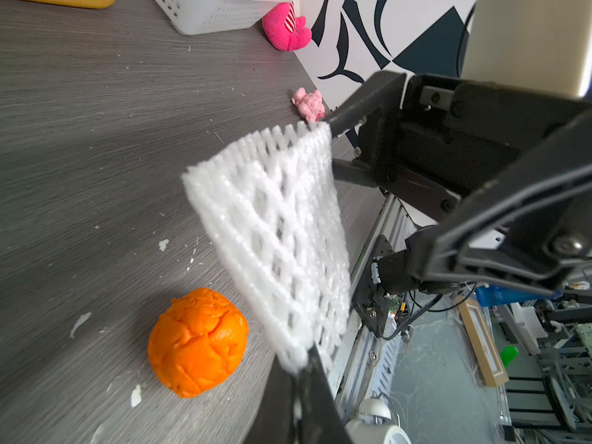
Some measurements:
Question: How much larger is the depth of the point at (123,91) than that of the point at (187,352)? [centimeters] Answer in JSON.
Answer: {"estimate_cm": 9.2}

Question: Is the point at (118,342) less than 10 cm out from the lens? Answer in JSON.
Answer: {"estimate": false}

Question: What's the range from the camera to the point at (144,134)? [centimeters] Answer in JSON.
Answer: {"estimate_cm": 24.6}

